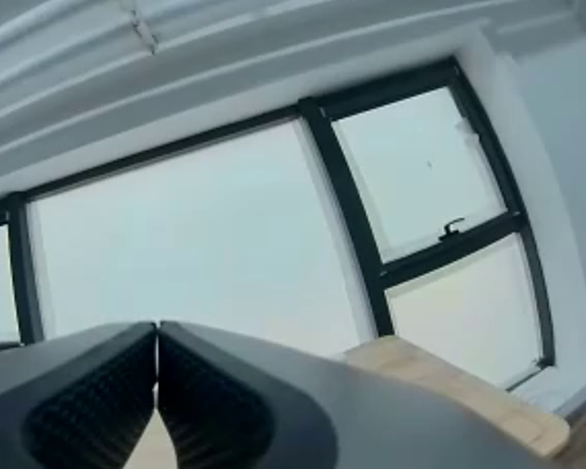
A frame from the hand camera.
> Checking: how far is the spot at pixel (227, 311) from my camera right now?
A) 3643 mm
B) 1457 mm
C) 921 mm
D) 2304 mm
B) 1457 mm
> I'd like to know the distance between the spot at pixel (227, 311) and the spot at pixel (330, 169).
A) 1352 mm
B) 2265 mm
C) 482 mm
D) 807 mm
D) 807 mm
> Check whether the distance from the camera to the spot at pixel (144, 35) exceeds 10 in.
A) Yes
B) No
A) Yes
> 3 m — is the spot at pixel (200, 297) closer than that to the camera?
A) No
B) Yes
B) Yes
